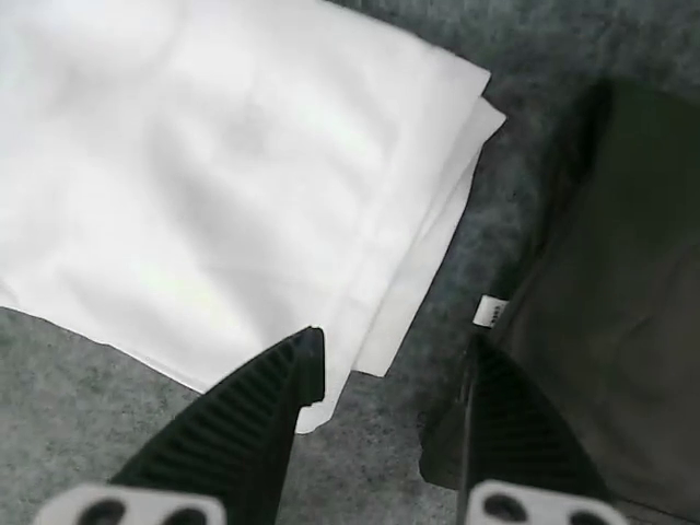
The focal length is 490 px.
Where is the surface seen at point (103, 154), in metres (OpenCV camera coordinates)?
(-0.092, -0.039, 0.176)

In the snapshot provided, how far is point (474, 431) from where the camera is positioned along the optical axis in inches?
3.63

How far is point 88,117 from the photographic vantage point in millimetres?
171

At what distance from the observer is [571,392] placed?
7.55 inches

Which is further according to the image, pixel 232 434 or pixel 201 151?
pixel 201 151

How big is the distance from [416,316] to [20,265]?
160 mm

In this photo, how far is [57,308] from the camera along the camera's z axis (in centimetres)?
20.6

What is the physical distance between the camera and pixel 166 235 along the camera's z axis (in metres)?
0.189

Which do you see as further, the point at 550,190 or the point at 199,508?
the point at 550,190

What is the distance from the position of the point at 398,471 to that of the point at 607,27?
207 mm

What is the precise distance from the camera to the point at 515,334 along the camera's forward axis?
0.571 feet

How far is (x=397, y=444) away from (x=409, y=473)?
2.0 cm

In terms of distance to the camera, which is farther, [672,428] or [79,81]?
[672,428]

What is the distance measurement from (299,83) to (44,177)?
0.100 m

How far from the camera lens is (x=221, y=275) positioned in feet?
0.646

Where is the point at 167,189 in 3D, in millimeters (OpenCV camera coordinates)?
(-71, -27, 181)

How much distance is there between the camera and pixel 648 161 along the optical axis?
0.489 feet
